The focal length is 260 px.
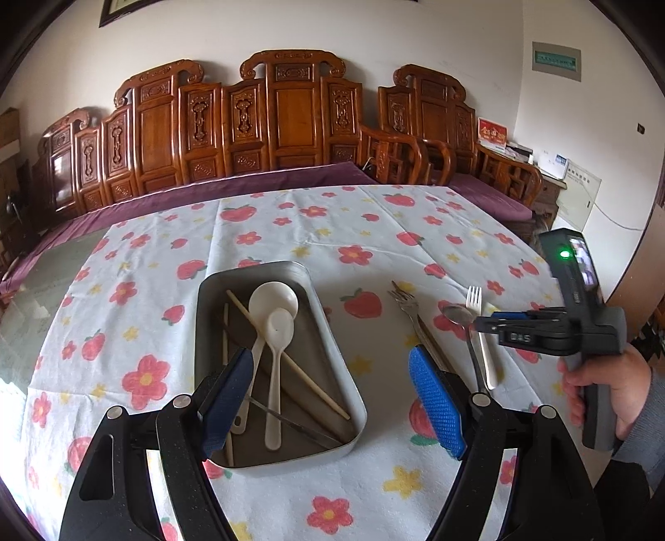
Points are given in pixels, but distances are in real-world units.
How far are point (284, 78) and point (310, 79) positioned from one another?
0.130m

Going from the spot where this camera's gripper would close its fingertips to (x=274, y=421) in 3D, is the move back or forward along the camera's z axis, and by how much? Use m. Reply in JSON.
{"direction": "forward", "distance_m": 0.067}

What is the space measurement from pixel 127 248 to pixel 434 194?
0.792 m

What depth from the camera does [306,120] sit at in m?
1.064

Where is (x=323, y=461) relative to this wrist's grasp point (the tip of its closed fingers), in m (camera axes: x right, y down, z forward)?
(-0.006, 0.102, 0.032)

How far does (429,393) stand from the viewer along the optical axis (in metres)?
0.092

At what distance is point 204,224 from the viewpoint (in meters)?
0.473

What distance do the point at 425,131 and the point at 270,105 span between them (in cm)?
86.8

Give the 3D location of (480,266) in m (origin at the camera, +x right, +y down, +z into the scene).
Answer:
(0.264, -0.029, 0.401)

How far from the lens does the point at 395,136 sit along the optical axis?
0.833 m

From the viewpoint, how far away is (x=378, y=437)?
195 mm

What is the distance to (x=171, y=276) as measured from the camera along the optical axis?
0.344 metres

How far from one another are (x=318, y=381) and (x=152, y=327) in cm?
22.6

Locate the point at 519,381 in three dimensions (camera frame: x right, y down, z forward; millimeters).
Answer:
(225, 118, 228)

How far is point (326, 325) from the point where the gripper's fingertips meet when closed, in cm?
9.5

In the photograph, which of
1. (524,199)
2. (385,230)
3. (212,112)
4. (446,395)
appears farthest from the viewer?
(524,199)

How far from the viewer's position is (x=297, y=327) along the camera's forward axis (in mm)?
287

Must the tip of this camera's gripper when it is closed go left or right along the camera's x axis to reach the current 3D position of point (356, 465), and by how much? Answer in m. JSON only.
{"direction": "right", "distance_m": 0.021}

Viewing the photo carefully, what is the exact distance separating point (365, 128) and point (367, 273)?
3.320ft

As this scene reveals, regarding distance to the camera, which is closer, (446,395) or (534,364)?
(446,395)

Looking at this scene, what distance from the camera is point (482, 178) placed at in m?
1.326

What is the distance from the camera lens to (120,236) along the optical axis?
0.442m

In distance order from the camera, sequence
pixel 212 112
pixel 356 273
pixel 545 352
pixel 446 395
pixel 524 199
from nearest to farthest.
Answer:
pixel 446 395, pixel 545 352, pixel 356 273, pixel 212 112, pixel 524 199

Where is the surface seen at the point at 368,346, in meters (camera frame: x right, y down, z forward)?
(0.039, 0.069, 0.273)

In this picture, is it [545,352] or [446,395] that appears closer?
[446,395]

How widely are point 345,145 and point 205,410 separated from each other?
4.368ft

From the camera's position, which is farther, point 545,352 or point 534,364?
point 534,364
